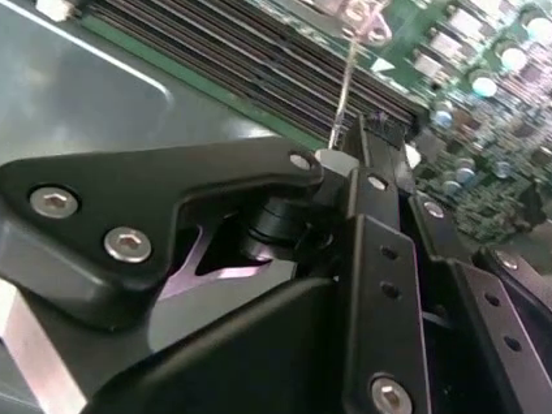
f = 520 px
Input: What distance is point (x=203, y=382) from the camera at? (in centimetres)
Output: 6.5 centimetres
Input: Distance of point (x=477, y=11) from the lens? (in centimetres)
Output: 17.3 centimetres
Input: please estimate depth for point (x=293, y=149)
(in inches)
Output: 4.6 inches
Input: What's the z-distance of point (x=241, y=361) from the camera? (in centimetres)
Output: 7.0 centimetres
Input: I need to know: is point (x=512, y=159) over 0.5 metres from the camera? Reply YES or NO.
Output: NO
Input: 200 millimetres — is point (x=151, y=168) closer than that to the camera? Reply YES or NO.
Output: YES
